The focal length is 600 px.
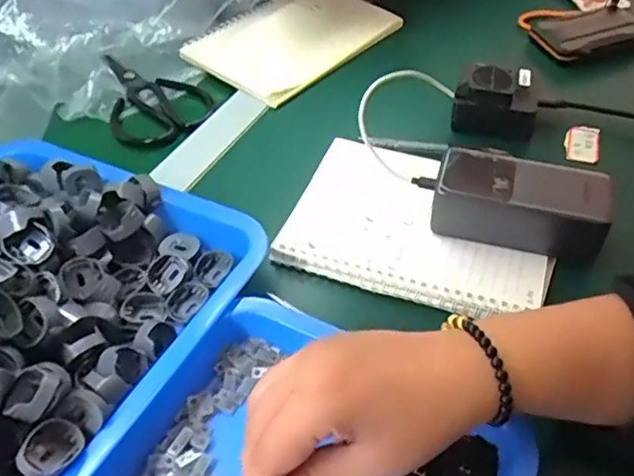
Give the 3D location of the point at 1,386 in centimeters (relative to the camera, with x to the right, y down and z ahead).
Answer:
(-15.9, 7.6, 33.9)

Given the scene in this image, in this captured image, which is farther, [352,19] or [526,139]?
[352,19]

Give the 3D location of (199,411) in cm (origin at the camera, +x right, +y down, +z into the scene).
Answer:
(-6.9, 10.5, 38.4)

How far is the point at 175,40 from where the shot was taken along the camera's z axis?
651mm

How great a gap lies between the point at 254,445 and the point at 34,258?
0.685ft

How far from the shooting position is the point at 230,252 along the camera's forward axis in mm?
452

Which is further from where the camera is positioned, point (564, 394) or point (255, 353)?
point (255, 353)

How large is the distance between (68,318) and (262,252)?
4.86 inches

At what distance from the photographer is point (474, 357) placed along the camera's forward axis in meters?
0.291

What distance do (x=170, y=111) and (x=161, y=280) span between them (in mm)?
218

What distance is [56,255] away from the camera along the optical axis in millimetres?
430

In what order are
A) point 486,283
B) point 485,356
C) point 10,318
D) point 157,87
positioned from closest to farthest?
point 485,356, point 10,318, point 486,283, point 157,87

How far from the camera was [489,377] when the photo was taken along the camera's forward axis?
28.5cm

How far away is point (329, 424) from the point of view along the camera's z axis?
0.895ft

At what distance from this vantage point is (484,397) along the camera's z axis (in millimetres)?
283

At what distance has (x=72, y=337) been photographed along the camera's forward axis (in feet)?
1.263

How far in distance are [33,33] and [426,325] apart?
0.464 meters

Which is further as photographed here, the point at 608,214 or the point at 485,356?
the point at 608,214

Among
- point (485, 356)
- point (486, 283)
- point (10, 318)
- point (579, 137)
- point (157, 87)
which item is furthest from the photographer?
point (157, 87)

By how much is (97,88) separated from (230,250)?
0.829 feet

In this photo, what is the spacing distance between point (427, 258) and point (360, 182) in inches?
3.39

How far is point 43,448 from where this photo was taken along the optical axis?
342 mm

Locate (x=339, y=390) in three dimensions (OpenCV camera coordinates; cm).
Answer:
(1.1, 6.8, 27.3)
